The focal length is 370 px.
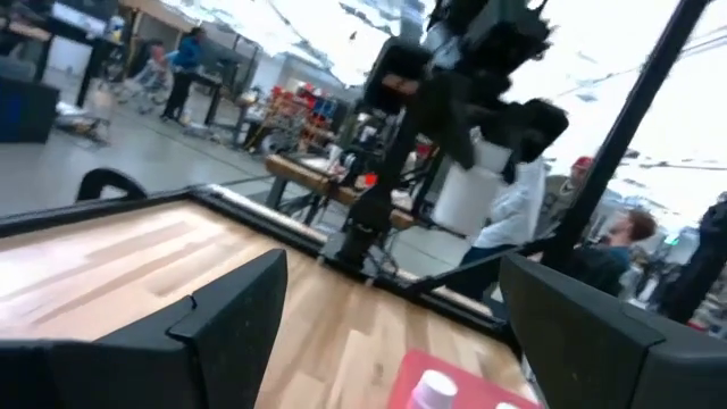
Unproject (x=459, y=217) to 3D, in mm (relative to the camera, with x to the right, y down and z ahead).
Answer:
(73, 7, 290)

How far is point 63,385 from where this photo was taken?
36mm

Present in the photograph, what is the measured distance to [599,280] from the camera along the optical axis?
246.9 centimetres

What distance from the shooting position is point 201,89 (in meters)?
5.255

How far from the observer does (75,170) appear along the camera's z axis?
2824 millimetres

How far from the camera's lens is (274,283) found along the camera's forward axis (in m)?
0.094

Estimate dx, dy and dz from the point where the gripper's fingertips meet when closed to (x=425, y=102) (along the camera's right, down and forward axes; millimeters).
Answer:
(39, -107, 196)

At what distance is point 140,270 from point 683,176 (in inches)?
189.85

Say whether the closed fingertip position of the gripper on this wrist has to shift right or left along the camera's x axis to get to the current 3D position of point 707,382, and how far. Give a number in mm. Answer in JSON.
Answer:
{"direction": "right", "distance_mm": 36}

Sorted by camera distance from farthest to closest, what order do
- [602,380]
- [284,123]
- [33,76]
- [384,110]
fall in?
[284,123], [33,76], [384,110], [602,380]

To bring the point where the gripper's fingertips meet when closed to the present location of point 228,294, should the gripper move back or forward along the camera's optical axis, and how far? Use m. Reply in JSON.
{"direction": "back", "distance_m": 0.034}

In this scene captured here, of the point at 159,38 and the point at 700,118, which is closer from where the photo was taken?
the point at 700,118

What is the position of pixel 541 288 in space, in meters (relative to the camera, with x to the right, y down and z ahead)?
(0.041, 0.019, 0.086)

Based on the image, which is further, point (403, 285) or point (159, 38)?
point (159, 38)

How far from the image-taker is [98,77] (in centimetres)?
436.0

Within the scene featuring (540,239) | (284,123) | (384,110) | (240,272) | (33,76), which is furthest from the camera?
(284,123)

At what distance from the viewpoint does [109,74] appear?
468.8 centimetres

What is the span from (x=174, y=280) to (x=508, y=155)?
43.2cm

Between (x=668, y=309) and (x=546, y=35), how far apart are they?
0.683 metres

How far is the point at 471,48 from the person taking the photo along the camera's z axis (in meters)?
0.311

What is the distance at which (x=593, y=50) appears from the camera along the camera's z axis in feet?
12.880

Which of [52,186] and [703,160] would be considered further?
[703,160]

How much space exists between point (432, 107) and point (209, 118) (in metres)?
5.690

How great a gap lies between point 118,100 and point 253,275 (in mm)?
6311

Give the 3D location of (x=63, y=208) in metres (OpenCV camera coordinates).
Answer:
(-0.418, 0.001, 0.502)

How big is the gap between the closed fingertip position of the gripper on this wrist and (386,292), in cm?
66.1

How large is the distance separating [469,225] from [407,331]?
0.384 metres
